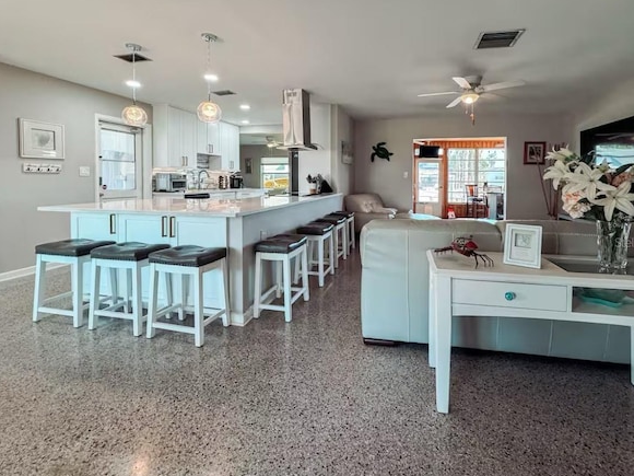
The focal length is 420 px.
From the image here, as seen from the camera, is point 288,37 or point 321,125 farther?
point 321,125

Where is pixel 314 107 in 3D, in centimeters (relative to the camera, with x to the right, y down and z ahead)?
(-4, -225, 724)

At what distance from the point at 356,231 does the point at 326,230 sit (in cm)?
329

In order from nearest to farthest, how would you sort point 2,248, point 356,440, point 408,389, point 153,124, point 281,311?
1. point 356,440
2. point 408,389
3. point 281,311
4. point 2,248
5. point 153,124

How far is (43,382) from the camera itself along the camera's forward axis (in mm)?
2319

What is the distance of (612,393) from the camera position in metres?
2.17

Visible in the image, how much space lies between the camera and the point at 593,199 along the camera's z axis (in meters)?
1.86

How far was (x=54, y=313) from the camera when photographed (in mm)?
3272

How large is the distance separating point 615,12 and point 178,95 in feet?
17.9

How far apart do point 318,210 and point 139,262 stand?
3.13 meters

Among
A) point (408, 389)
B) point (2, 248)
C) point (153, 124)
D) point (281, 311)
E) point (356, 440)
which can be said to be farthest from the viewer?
point (153, 124)

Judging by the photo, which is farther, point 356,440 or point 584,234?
point 584,234

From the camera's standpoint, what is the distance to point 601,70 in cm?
493

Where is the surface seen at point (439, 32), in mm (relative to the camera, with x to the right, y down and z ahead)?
(1083, -1808, 3680)

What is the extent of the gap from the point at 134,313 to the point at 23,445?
128 cm

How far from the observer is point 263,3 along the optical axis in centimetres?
311

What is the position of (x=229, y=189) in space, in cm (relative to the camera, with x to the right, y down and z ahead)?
(-181, -99, 861)

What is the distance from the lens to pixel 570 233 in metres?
2.42

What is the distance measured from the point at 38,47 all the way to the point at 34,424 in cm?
383

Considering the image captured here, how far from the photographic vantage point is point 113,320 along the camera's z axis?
336cm

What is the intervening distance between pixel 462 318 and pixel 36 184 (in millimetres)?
5125

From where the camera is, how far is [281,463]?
1.64 metres

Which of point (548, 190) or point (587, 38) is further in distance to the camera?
point (548, 190)
